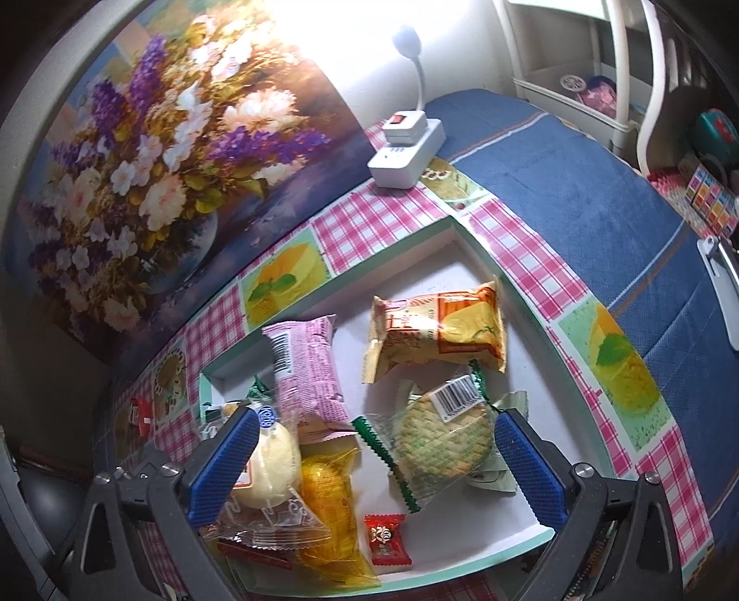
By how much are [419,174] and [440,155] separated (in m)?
0.05

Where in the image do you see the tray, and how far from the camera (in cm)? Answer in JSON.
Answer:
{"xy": [500, 552], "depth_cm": 12.4}

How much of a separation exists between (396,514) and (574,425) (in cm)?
13.1

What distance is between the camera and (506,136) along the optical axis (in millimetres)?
257

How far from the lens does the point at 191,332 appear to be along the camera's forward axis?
347mm

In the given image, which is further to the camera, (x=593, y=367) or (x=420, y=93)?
(x=420, y=93)

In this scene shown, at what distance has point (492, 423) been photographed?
0.13 meters

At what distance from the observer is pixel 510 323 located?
0.601 ft

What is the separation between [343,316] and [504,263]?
141mm

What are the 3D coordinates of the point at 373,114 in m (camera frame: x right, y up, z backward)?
(-0.001, 0.325, -0.348)

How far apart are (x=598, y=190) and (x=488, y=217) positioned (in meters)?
0.13

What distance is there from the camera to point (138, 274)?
290mm

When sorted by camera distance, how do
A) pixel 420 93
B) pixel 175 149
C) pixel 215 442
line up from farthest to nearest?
1. pixel 420 93
2. pixel 175 149
3. pixel 215 442

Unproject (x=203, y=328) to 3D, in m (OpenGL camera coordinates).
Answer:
(-0.230, -0.004, -0.335)

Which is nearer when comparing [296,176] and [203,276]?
[296,176]

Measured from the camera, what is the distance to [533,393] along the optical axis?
6.33 inches

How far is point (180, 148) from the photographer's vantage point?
215 mm

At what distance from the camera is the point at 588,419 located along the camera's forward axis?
122mm
